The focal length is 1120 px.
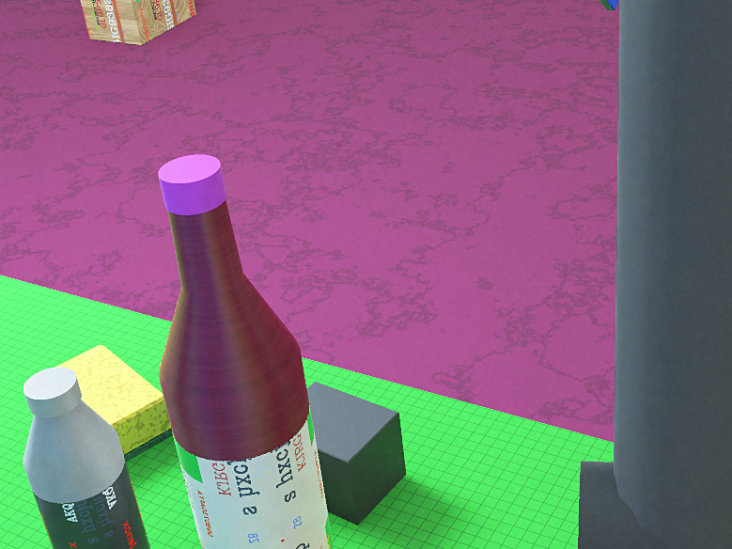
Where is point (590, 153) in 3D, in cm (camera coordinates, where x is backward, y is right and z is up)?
(-250.4, 50.2, 27.0)

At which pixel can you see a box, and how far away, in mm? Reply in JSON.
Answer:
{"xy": [355, 450], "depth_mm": 722}

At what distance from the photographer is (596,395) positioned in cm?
179.1

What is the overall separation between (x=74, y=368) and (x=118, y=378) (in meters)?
0.042

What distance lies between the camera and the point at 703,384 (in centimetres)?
47.5

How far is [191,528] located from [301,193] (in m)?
1.766

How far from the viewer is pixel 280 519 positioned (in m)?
0.611

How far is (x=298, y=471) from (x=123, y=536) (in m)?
0.140

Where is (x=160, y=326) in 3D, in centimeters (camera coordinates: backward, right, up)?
(-97.3, -17.8, -4.5)

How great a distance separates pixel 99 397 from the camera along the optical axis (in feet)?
2.735

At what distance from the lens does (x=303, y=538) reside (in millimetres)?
628

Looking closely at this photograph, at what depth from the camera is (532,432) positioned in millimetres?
804

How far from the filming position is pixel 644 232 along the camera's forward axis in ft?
1.542

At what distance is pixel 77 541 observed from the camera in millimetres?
664

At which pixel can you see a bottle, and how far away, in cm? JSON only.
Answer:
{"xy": [79, 473], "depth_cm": 64.1}

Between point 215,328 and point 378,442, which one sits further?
point 378,442

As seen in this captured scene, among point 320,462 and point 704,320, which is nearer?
point 704,320

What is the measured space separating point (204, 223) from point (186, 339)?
6.5 cm

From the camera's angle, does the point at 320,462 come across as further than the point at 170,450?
No
